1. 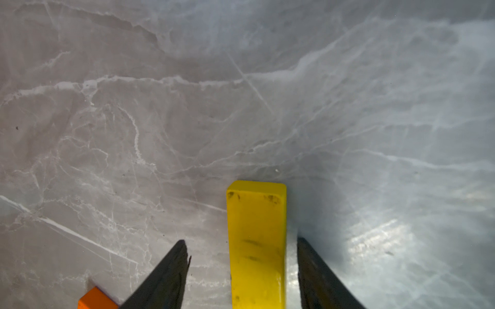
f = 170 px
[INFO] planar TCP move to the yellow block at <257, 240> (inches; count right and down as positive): [+0.3, -0.4]
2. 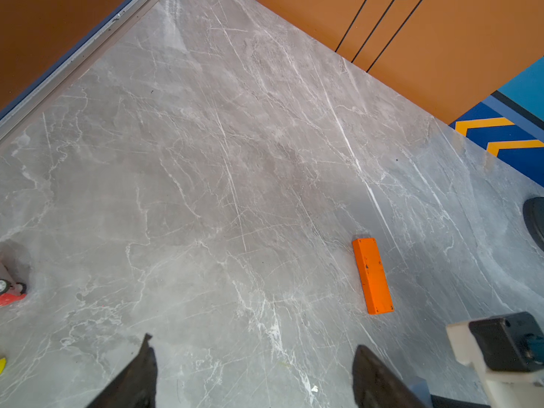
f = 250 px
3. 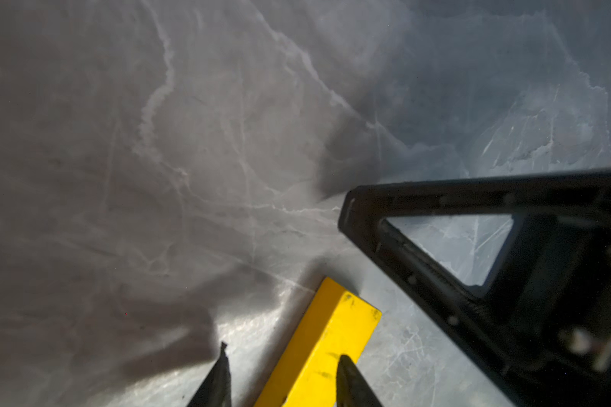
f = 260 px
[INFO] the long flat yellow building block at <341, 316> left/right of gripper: right
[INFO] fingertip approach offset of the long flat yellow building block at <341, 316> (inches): 0.7
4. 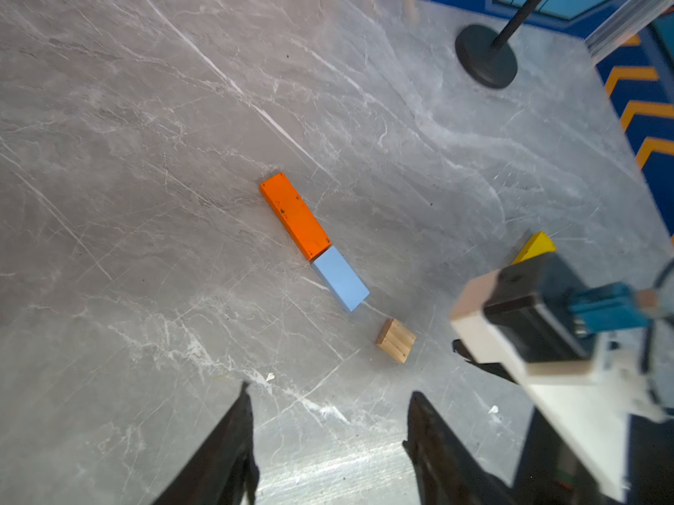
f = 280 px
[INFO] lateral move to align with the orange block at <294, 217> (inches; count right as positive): -1.6
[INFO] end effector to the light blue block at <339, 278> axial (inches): 7.1
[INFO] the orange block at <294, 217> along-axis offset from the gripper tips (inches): 8.3
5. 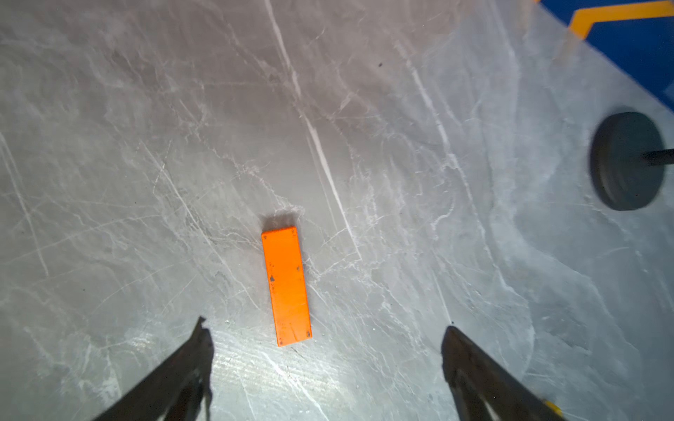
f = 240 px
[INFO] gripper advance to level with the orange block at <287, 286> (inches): 3.3
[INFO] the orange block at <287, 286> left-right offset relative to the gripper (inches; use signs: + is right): -1.4
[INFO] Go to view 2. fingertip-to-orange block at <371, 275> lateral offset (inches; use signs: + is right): +5.7
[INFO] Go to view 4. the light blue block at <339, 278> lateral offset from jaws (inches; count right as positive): +0.2
